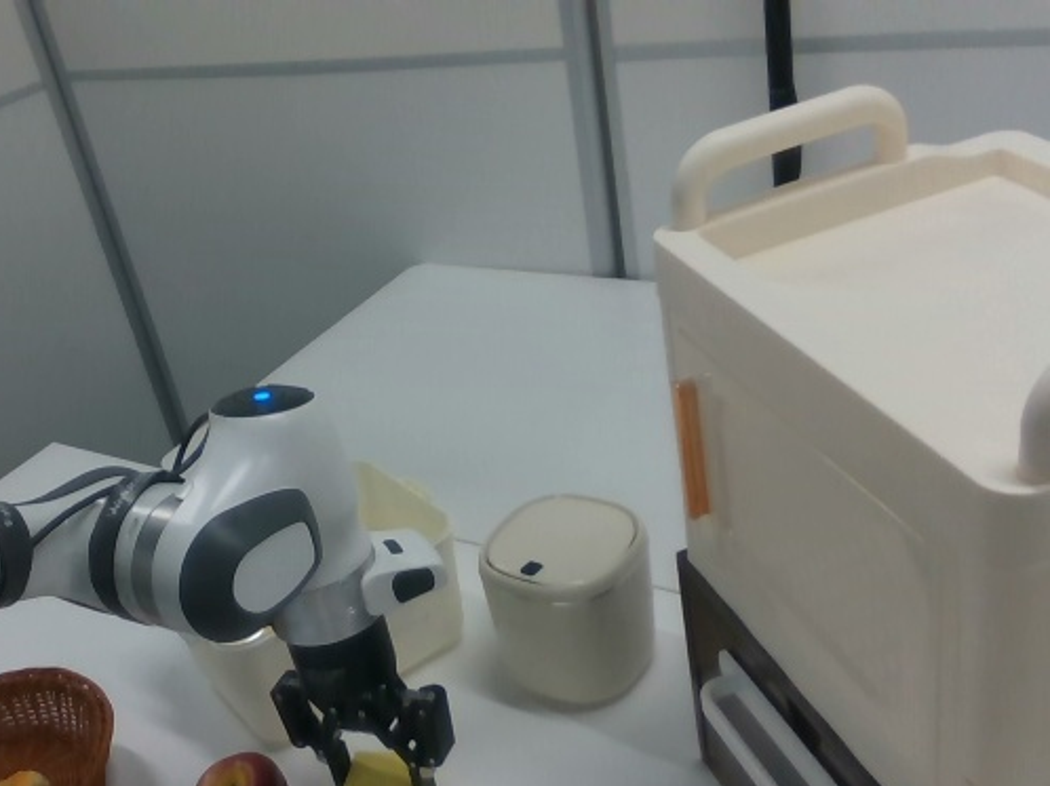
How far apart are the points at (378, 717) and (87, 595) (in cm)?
24.1
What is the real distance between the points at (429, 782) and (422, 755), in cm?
2.9
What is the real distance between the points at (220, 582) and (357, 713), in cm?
21.8
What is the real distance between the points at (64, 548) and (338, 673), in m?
0.214
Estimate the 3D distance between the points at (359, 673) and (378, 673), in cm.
1.6
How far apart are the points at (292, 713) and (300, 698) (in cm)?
1.4
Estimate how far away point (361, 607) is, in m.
0.891
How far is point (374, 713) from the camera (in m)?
0.951
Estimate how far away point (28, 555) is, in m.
0.811
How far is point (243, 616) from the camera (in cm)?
79.4
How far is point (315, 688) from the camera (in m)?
0.927
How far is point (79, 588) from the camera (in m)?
0.845
